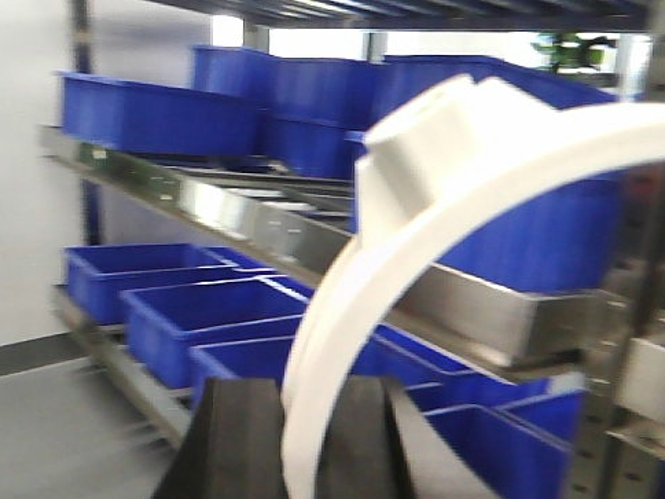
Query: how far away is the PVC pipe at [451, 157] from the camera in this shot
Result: around 0.09 m
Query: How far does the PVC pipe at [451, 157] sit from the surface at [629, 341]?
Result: around 0.82 m
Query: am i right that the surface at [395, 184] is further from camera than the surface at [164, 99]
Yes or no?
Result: no
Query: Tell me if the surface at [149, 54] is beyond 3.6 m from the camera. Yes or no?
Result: no
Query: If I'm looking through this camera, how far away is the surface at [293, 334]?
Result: around 1.79 m
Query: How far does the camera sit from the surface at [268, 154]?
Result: around 2.02 m
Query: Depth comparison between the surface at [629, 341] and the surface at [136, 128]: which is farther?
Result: the surface at [136, 128]
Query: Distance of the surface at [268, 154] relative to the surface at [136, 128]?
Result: around 0.43 m
